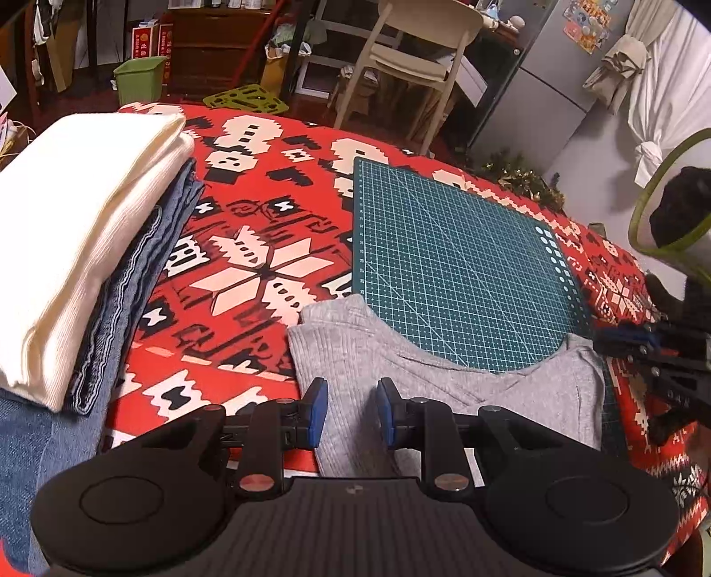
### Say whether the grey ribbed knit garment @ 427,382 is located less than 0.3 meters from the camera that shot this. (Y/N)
Y

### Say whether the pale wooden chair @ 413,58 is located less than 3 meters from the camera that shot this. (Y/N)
Y

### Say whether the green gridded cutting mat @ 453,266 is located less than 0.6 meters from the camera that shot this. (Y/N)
Y

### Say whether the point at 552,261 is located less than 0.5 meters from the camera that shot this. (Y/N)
Y

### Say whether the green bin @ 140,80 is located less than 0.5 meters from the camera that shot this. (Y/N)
N

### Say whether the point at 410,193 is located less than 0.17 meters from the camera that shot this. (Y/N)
N

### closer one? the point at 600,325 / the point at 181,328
point at 181,328

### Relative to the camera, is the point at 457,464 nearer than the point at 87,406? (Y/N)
Y

